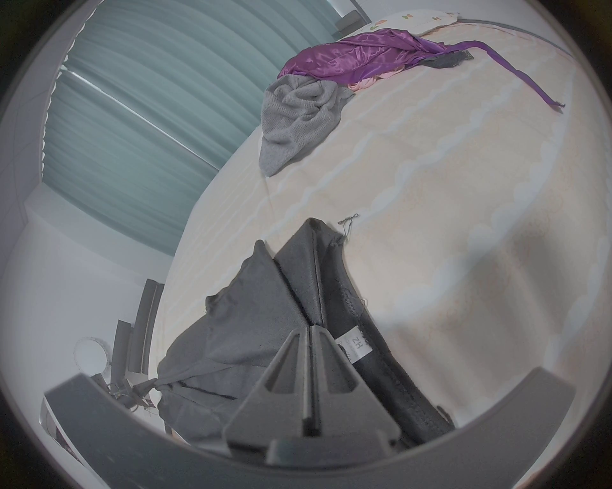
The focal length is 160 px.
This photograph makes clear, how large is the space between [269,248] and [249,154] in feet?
1.550

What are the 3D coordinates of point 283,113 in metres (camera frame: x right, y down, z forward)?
(-0.037, -0.222, 0.234)

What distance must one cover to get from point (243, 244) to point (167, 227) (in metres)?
2.252

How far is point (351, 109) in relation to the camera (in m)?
0.234

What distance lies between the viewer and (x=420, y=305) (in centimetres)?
8.1

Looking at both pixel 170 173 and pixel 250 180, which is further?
pixel 170 173

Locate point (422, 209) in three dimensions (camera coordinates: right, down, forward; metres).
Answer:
(0.084, -0.025, 0.102)

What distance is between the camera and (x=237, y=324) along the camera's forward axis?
166 mm

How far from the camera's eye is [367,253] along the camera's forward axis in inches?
4.72

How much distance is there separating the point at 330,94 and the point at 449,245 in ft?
1.049

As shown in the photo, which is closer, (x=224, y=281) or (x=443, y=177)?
(x=443, y=177)

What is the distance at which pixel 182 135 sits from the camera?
3.481ft

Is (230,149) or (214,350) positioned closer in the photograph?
(214,350)

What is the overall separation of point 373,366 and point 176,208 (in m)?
2.187

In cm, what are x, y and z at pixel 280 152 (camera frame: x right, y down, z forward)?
(-4.2, -15.7, 26.1)

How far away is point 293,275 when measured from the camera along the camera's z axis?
0.136m

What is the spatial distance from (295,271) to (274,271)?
2.6 centimetres

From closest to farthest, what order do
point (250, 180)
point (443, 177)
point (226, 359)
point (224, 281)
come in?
point (443, 177)
point (226, 359)
point (224, 281)
point (250, 180)

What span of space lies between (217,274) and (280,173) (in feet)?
0.690

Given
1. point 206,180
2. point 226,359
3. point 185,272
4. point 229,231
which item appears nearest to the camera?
point 226,359

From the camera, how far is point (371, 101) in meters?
0.208

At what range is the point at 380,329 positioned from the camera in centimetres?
9.2

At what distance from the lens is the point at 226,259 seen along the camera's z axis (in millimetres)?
268
